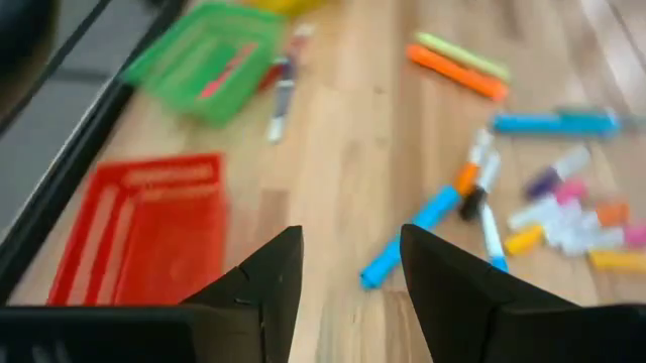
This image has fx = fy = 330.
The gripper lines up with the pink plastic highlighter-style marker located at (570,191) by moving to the right.
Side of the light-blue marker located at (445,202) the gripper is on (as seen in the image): left
